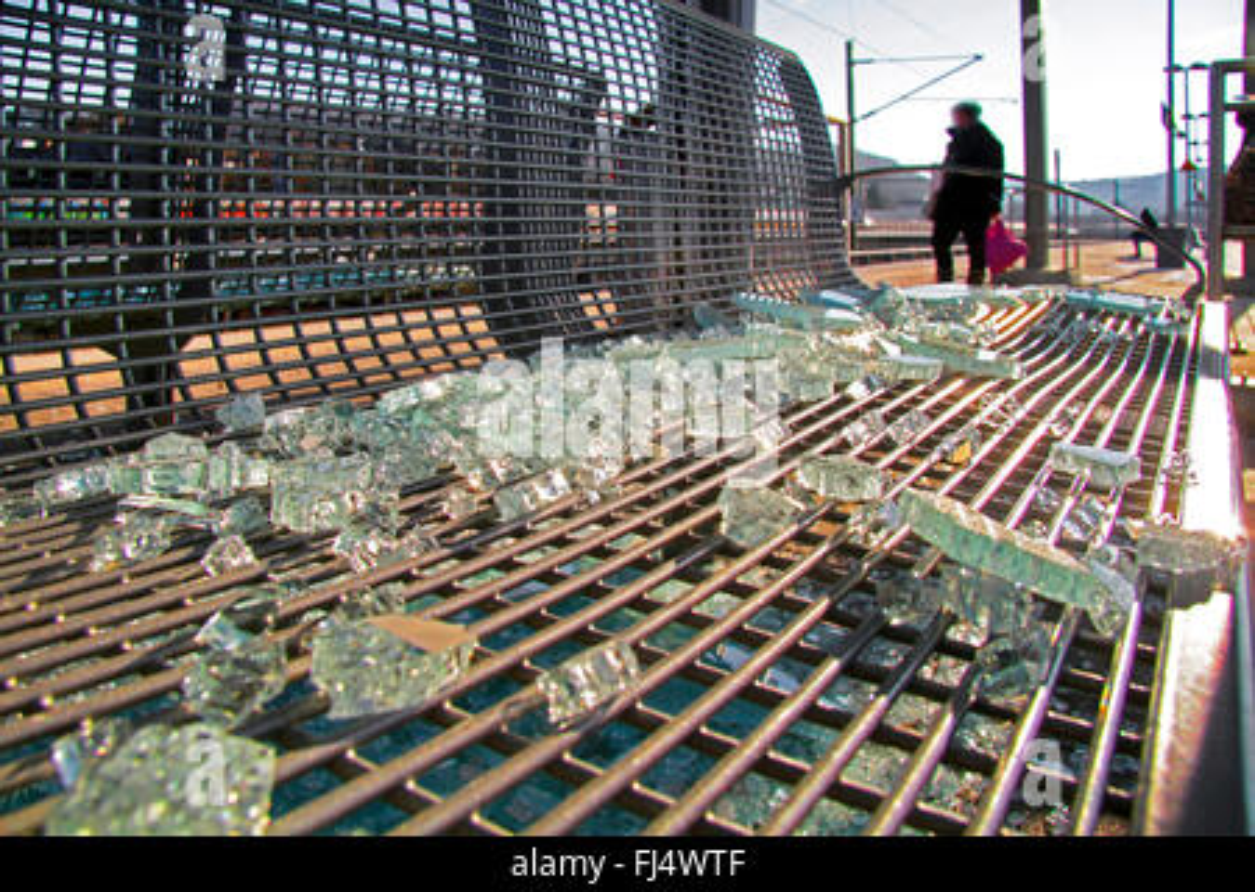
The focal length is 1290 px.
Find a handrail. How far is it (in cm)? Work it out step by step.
Pixel: (1050, 188)
Edges: (843, 174), (1203, 266)
Apparent span = √((1203 − 843)² + (266 − 174)²) = 372 px
True span ≈ 42.0 cm
Distance from the camera = focal length × true span ÷ apparent span = 1290 × 42.0 ÷ 372 = 145.6 cm
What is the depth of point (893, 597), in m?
0.562
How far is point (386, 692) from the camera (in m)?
0.505
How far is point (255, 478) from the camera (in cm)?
67.8
